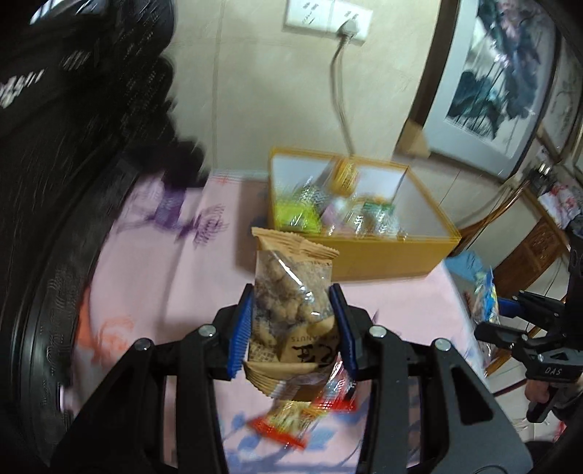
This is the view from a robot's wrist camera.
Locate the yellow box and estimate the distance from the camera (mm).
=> (x=383, y=255), 316 millimeters
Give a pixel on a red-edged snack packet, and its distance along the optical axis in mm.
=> (x=292, y=419), 194 millimeters
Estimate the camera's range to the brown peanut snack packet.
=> 92 millimeters
